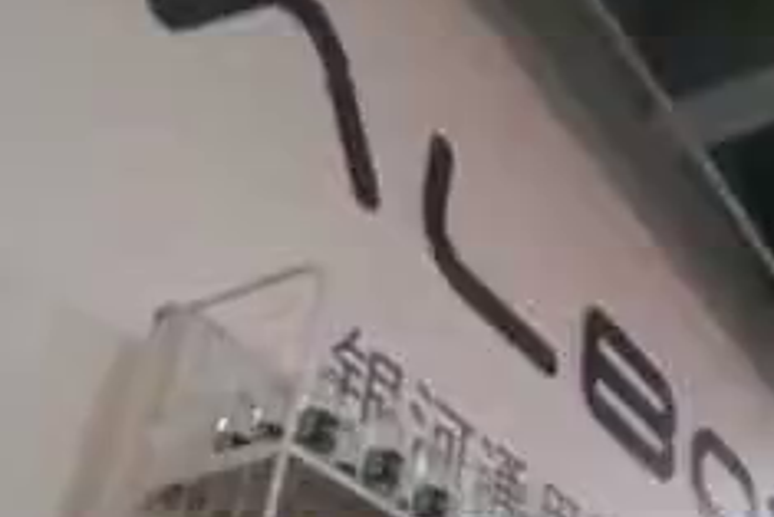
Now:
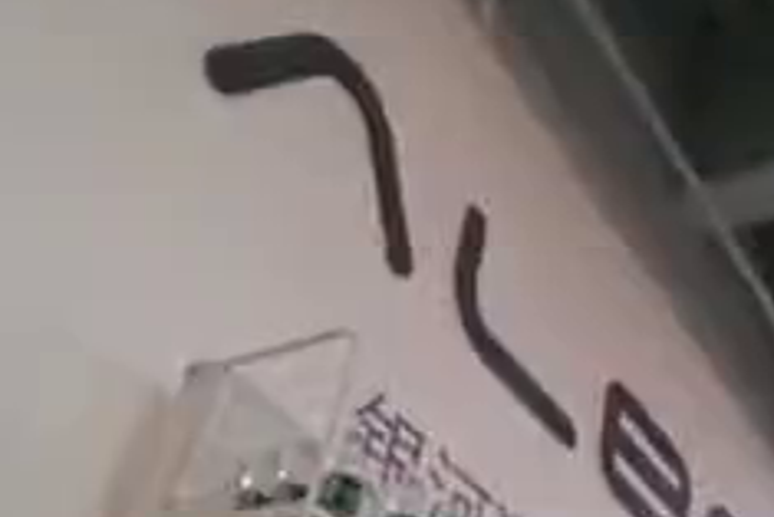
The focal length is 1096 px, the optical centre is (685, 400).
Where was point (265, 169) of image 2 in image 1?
[219, 105]
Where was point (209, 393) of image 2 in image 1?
[178, 337]
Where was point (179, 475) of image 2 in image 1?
[154, 421]
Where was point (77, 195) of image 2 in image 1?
[24, 140]
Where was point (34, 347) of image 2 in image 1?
out of view
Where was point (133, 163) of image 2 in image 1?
[80, 104]
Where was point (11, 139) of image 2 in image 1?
out of view
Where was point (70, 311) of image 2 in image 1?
[28, 260]
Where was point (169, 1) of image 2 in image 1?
out of view
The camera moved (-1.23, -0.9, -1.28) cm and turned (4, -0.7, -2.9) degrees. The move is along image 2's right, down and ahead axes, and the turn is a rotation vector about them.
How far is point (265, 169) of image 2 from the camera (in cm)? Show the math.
In image 1: (219, 105)
Lens distortion: small
Corrected for the turn = (219, 105) rotated by (-4, 0.7, 2.9) degrees = (256, 165)
Disparity in x = 256 - 265 = -9 px, too small to triangulate
Depth ~ 199.1 cm
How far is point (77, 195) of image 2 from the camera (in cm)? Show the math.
In image 1: (24, 140)
Lens distortion: too large to triangulate
Depth ~ 159.8 cm
